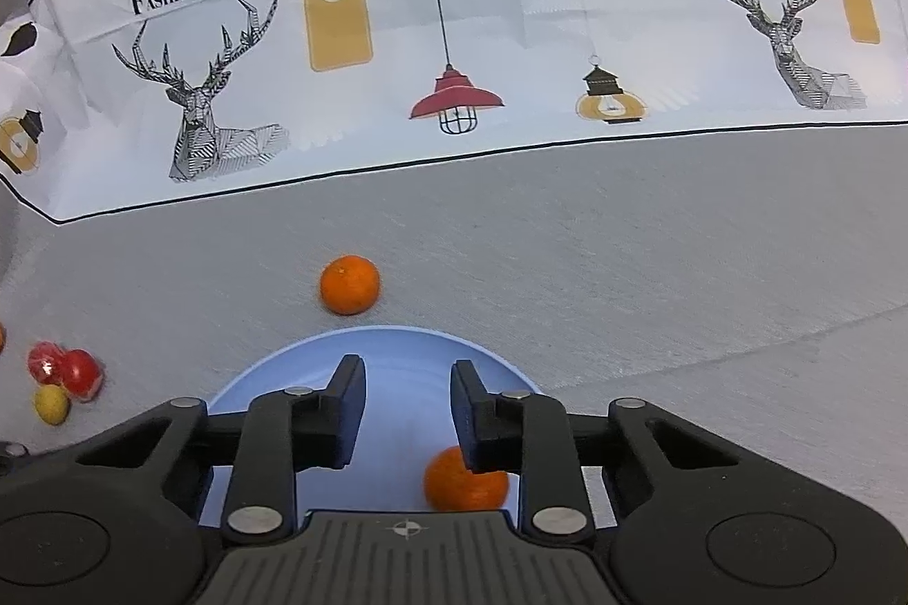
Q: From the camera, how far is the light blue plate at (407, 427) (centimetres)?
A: It's roughly 25.2 centimetres from the lens.
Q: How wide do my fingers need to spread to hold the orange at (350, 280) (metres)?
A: Maybe 0.037 metres.
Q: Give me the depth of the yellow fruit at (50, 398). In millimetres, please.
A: I'd say 272 millimetres.
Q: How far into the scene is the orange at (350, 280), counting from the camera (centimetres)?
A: Around 30.8 centimetres.
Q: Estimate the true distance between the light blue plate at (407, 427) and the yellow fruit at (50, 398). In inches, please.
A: Somewhere around 9.3 inches.
